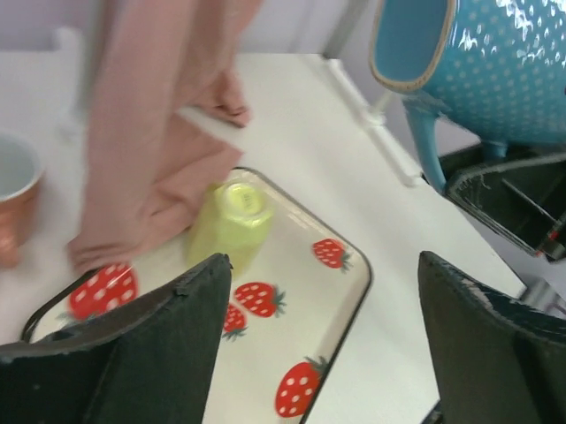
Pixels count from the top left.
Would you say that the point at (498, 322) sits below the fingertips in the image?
yes
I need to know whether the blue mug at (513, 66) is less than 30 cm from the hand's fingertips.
yes
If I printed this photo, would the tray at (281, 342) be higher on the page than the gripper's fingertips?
no
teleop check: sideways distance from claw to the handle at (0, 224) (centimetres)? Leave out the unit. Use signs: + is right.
-26.2
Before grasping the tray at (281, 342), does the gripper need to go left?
yes
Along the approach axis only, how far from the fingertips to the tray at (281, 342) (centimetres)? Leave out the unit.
8.5
